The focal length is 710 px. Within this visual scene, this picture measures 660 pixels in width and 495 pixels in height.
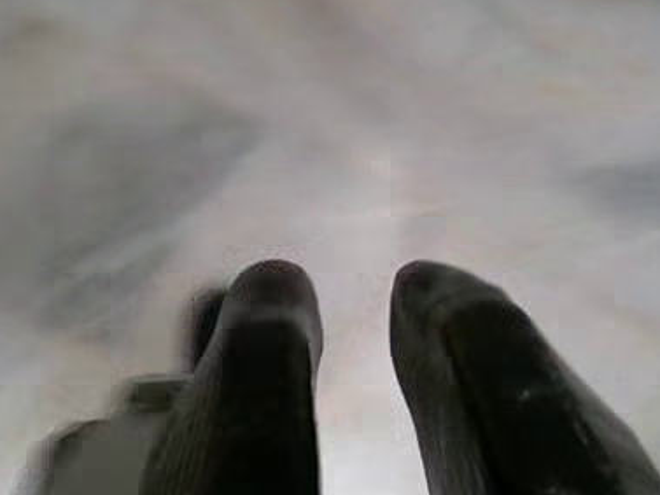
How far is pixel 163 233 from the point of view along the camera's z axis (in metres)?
0.639

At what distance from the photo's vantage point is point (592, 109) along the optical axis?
2.370 feet

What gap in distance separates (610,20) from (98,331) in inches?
23.25

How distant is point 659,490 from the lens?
65mm

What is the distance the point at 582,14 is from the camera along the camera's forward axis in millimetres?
732

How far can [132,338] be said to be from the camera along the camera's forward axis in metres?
0.630

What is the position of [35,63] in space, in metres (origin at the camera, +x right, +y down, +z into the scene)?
(-0.291, -0.182, 0.679)

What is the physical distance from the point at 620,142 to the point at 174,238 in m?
0.448

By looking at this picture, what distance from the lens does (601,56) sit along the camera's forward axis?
731 millimetres

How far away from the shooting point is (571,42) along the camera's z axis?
72.7 centimetres

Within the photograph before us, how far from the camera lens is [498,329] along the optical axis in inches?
2.94

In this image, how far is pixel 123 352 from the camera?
62.9cm

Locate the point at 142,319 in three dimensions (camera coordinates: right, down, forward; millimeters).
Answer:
(-169, 65, 631)

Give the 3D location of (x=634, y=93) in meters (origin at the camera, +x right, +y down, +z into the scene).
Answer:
(0.305, -0.155, 0.732)
